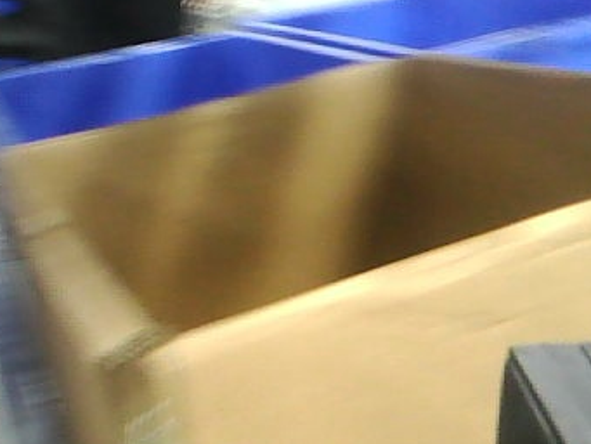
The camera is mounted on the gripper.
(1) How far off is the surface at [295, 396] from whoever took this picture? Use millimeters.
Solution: Looks like 278 mm.
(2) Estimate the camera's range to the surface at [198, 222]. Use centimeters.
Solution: Estimated at 59.2 cm.
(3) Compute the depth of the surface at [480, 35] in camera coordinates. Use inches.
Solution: The surface at [480, 35] sits about 41.4 in away.
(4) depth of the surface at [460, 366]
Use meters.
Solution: Around 0.312 m.
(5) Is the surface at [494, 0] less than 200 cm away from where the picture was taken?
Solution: yes
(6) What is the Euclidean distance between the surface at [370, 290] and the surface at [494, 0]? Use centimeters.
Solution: I'd say 81.3 cm.
